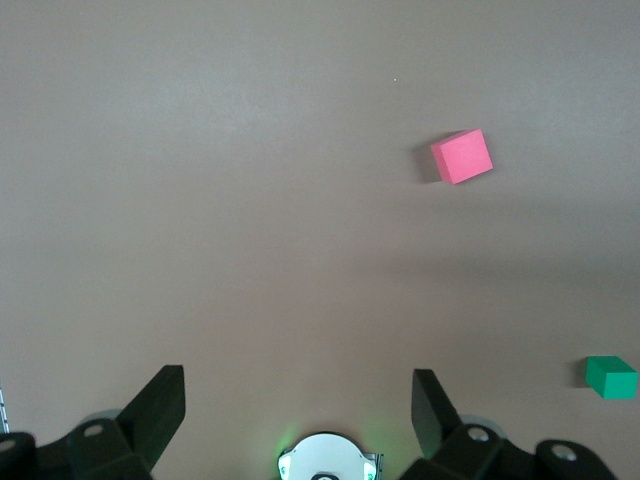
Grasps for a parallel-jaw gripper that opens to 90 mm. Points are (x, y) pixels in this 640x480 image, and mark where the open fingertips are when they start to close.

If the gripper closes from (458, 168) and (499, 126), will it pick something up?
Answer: No

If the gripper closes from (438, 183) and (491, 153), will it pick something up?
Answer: Yes

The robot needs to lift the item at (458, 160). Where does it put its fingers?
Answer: [[438, 135], [479, 176]]

